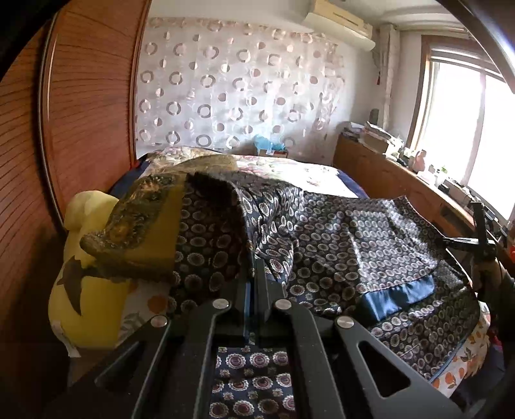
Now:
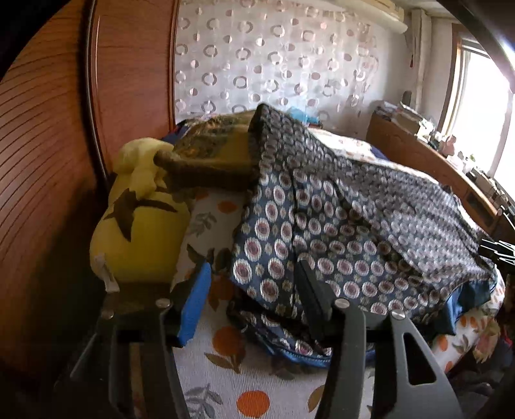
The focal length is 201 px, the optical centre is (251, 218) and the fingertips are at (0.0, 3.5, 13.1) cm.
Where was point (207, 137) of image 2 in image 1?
[139, 207]
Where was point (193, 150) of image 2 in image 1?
[123, 227]
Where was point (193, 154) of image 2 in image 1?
[122, 234]
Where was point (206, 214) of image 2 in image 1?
[134, 314]
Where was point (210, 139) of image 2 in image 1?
[142, 210]
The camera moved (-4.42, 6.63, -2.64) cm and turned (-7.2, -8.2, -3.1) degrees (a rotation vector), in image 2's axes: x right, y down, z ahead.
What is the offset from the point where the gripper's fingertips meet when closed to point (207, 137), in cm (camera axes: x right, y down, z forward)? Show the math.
Same point in image 1: (139, 207)
Lens distortion: too large to triangulate
Depth ≈ 28.2 cm
Right of the camera ≈ -6.8 cm
Down from the camera ≈ -12.2 cm
Offset = (right, down, depth) − fingertips = (-6.8, -12.2, 28.2) − (0.0, 3.5, 13.1) = (-6.8, -15.7, 15.1) cm
Is that point where the fingertips would close? no
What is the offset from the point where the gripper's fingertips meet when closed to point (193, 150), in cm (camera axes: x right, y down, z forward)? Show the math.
Same point in image 1: (123, 227)
Lens distortion: too large to triangulate
Depth ≈ 25.8 cm
Right of the camera ≈ -8.1 cm
Down from the camera ≈ -9.4 cm
Offset = (right, down, depth) − fingertips = (-8.1, -9.4, 25.8) − (0.0, 3.5, 13.1) = (-8.1, -12.9, 12.7) cm
Is that point where the fingertips would close? no
